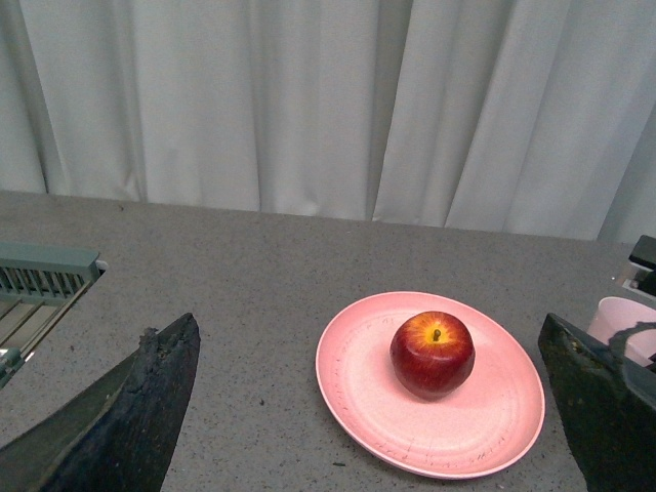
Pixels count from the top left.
### Would moving the gripper left in the camera's view bring it closer to the apple?
(A) no
(B) yes
A

### If the photo were rotated 360 degrees, which side would the plate at 469,435 end up on, left or right?
(A) left
(B) right
B

### Turned upside down by a half turn, would the image show the plate at 469,435 in its right half?
(A) yes
(B) no
B

### To centre the apple in the frame, would a left or right pan of the camera help?
(A) right
(B) left
A

